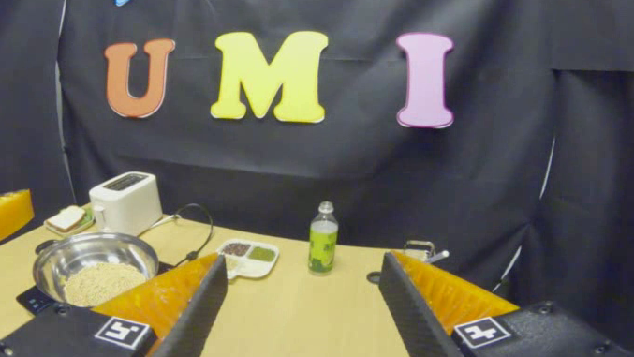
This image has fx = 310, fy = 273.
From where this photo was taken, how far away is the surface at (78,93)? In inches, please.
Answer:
Approximately 35 in.
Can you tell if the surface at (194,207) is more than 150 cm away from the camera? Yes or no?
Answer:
No.
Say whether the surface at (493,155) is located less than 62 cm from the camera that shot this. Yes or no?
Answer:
No.
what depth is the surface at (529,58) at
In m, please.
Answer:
Approximately 0.69 m.
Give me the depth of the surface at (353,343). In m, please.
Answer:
Approximately 0.49 m.
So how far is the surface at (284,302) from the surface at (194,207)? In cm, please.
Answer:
Approximately 55 cm.
